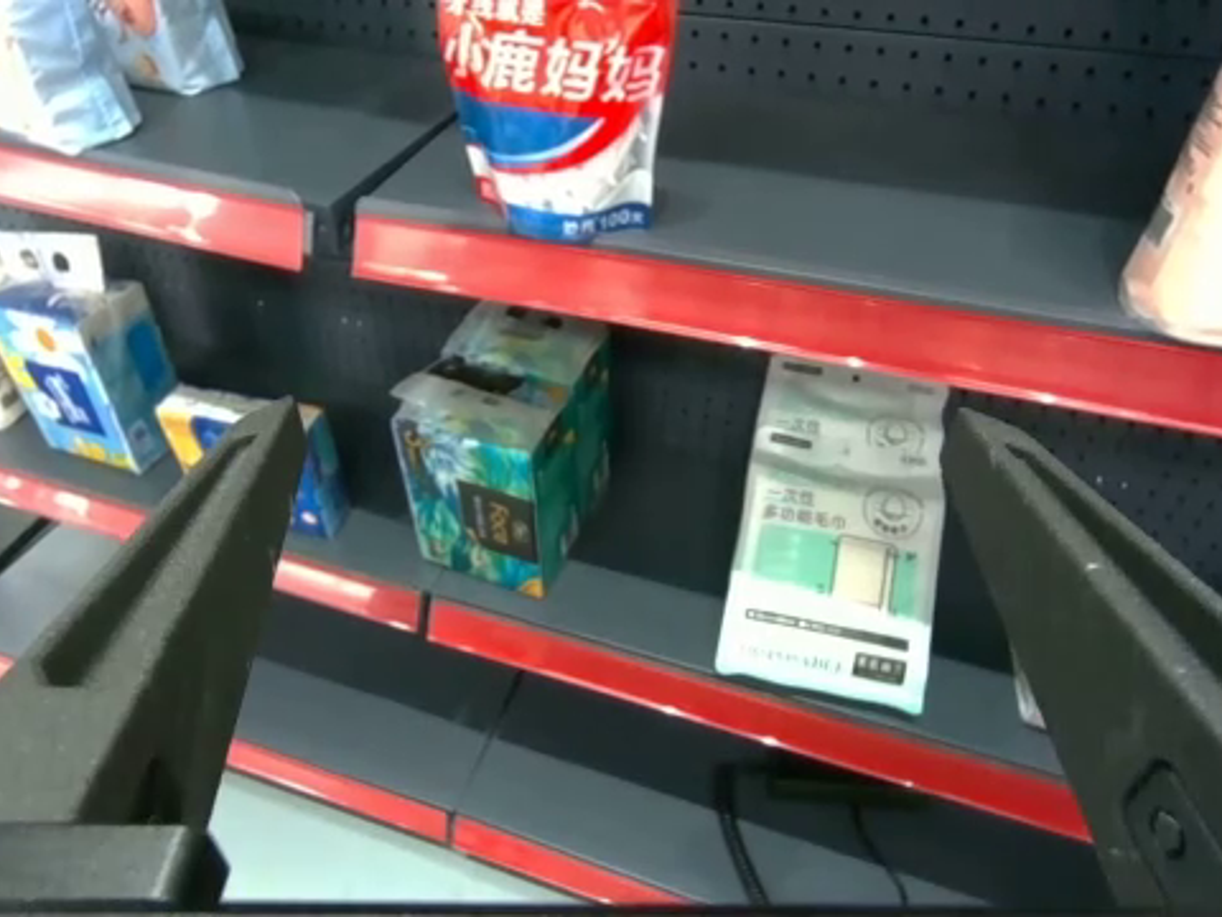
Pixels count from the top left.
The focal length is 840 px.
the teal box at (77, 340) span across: 154 millimetres
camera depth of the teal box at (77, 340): 766 millimetres
